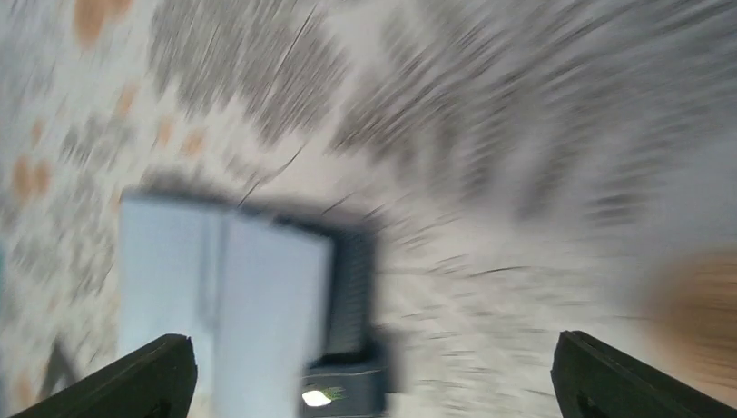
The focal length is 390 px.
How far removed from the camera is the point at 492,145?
126 millimetres

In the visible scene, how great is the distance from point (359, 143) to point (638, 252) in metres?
0.098

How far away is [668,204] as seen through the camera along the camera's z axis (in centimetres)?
10.3

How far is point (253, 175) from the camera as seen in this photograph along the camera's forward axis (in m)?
0.182

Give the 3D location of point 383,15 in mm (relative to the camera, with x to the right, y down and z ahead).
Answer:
(6, -71, 145)

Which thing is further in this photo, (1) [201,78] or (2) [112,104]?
(2) [112,104]

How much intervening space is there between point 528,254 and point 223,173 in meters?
0.145

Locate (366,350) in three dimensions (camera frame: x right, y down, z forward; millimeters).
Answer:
(-1, 55, 150)

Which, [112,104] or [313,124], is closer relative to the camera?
[313,124]

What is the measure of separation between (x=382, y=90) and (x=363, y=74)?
0.036ft

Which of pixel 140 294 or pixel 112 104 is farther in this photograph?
pixel 112 104

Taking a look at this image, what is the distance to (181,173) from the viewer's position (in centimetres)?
21.0

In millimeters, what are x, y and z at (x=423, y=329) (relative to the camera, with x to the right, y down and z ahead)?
(20, 44, 141)

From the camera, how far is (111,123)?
0.246 metres

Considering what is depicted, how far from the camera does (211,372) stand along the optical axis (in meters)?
0.197

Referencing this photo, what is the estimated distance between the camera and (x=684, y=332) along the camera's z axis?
10.2 centimetres

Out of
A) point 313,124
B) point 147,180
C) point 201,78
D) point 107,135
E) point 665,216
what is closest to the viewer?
point 665,216

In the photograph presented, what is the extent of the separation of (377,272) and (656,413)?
0.319ft

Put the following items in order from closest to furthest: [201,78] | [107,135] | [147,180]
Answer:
[201,78] < [147,180] < [107,135]

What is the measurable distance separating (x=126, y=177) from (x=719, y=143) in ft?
0.904

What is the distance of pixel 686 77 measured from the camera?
10.1cm

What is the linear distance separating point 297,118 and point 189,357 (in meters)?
0.104

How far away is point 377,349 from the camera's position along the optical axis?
0.493ft
